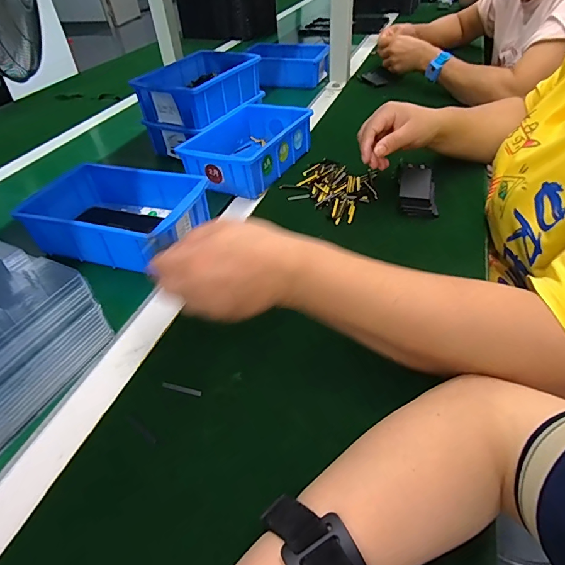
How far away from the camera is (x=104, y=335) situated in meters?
0.390

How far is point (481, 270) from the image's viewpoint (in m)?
0.445

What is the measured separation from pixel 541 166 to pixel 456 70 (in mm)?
510

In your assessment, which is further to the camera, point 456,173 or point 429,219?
point 456,173

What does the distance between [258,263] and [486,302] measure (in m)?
0.161

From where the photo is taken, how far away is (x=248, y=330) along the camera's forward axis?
38.7 cm

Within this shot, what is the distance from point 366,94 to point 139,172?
59.9 cm

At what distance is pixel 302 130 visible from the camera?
63.0 centimetres

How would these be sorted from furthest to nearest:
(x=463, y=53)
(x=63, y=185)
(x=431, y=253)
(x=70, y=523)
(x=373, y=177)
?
(x=463, y=53) > (x=373, y=177) > (x=63, y=185) > (x=431, y=253) > (x=70, y=523)

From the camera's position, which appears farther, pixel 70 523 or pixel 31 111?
pixel 31 111

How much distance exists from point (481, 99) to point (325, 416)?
0.716 m

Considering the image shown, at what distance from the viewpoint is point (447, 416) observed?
246mm

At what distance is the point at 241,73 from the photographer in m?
0.663

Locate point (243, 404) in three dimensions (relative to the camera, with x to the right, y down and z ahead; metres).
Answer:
(-0.032, 0.100, 0.332)

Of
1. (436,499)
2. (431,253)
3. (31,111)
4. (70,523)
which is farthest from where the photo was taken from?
(31,111)

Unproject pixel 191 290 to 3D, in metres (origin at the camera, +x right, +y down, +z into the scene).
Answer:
(-0.070, 0.006, 0.309)

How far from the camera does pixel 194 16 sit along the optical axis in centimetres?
134.5

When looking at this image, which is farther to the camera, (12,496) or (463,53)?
(463,53)

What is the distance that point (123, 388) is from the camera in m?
0.349

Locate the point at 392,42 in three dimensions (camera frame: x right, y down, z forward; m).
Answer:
(0.241, -0.524, 0.870)

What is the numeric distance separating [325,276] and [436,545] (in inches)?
6.87

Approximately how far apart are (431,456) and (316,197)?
0.394 metres

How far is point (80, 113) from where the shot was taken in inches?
36.01
